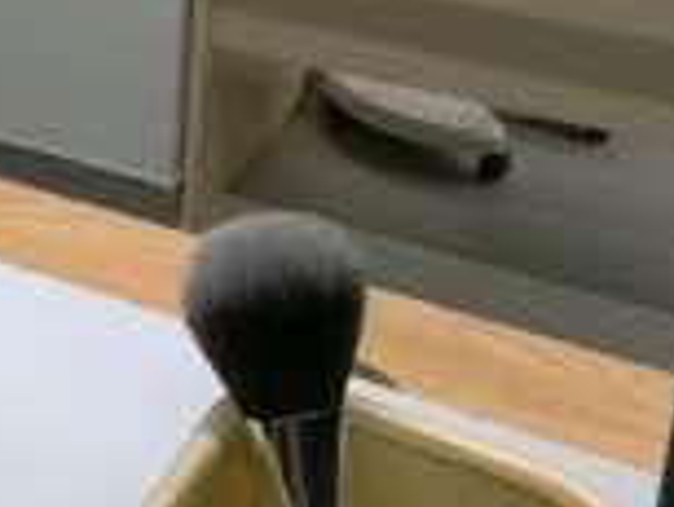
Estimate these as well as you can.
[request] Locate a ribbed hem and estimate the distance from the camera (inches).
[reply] No ribbed hem in this image.
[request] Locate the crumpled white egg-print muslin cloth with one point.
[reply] Not in frame.
